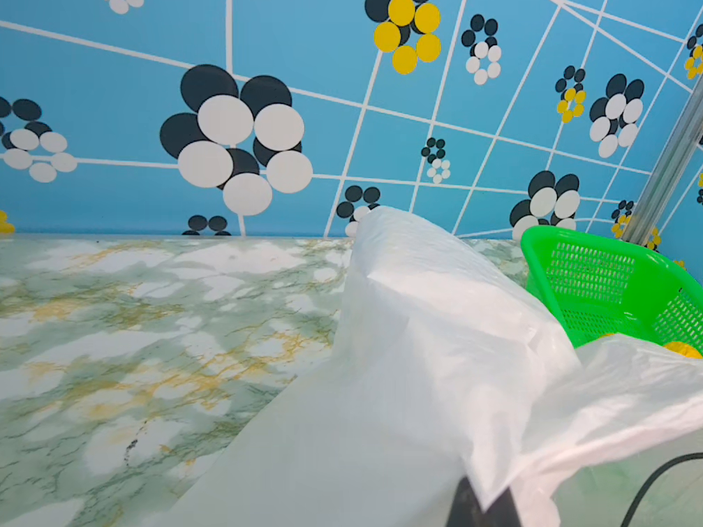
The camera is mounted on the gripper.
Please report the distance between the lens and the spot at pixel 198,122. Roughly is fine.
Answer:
Approx. 0.58 meters.
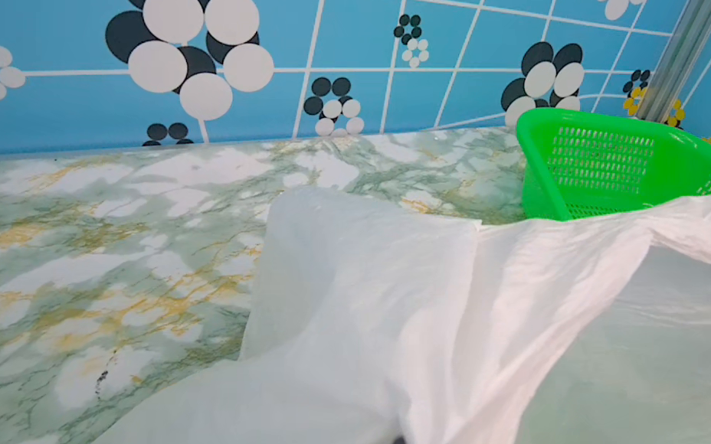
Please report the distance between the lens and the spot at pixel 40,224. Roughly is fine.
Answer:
Approx. 0.48 meters.
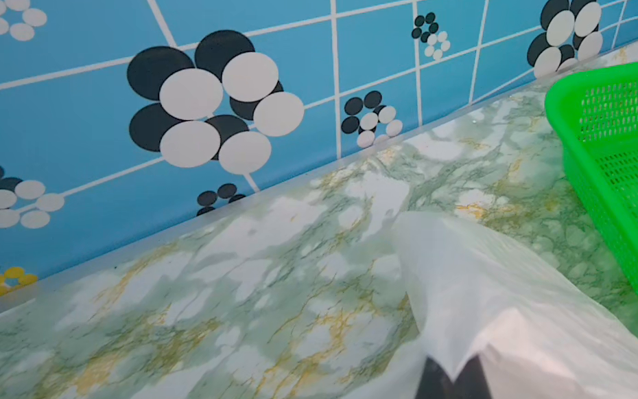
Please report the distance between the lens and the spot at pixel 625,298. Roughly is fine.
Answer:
Approx. 0.40 meters.
